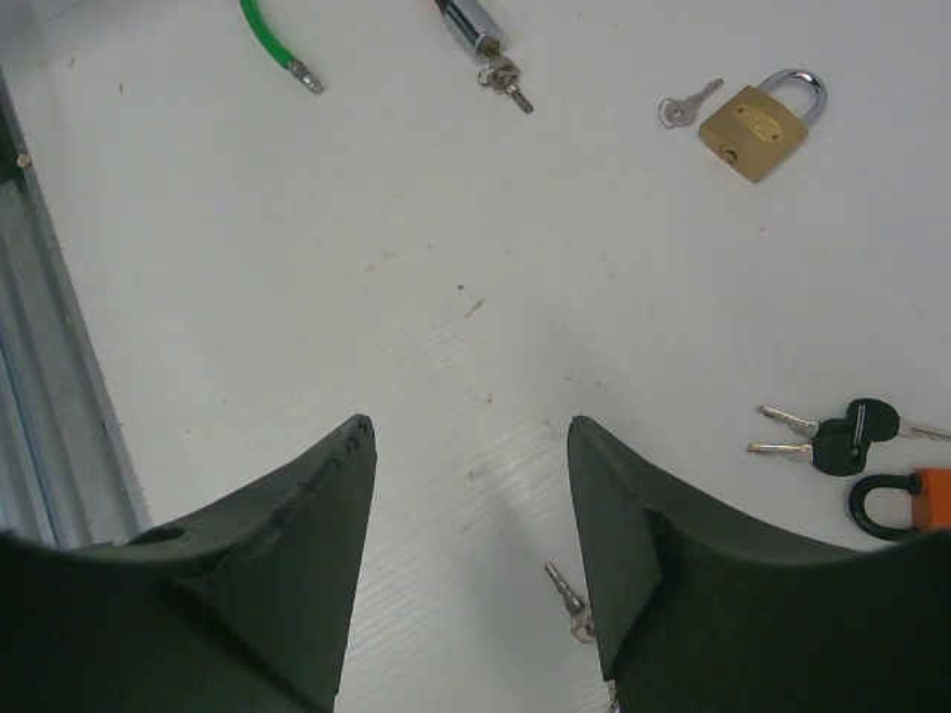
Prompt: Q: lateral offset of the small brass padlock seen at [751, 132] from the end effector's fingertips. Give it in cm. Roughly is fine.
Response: 16cm right

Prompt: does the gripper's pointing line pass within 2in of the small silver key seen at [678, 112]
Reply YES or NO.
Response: NO

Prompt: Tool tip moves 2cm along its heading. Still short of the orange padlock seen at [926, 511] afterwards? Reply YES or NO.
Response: YES

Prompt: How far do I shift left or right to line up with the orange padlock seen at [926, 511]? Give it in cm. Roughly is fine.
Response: 22cm right

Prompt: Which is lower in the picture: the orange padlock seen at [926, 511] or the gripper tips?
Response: the orange padlock seen at [926, 511]

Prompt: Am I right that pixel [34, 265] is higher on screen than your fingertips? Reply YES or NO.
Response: YES

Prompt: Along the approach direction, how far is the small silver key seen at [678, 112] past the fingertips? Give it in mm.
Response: ~270mm

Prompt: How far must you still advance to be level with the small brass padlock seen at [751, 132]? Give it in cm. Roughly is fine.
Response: ~23cm

